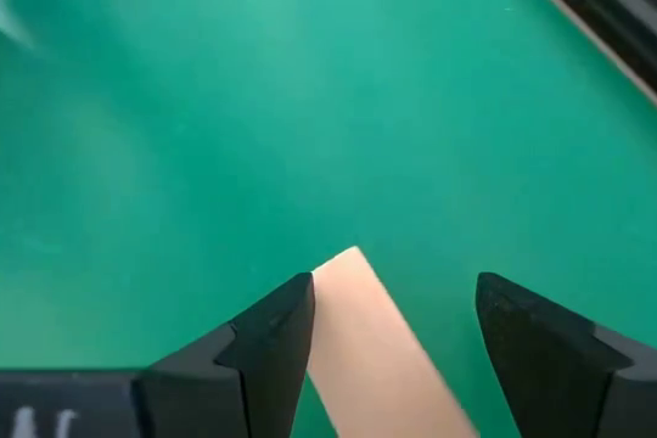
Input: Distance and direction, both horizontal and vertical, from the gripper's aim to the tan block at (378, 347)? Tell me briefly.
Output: Adjust 3mm to the left and 24mm down.
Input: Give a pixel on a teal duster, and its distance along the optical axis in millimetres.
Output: This photo doesn't show any teal duster.
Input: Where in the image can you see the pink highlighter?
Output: The camera can't see the pink highlighter from here.
